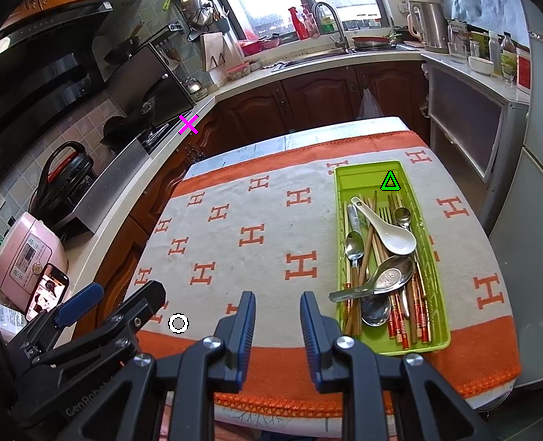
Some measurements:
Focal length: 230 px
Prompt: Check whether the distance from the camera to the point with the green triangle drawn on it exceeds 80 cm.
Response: No

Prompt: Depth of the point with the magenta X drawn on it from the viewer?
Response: 84.2 cm

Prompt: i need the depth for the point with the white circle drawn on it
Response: 32.5 cm

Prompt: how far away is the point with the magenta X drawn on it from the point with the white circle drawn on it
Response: 78.3 cm

